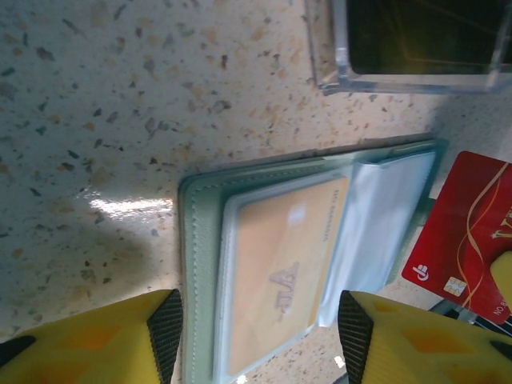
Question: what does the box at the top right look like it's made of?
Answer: it looks like it's made of clear plastic.

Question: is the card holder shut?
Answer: no, it's lying open.

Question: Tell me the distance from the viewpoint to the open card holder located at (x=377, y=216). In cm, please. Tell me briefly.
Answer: About 16.1 centimetres from the camera.

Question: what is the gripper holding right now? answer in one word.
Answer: nothing

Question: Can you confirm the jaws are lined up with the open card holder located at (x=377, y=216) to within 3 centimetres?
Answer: No.

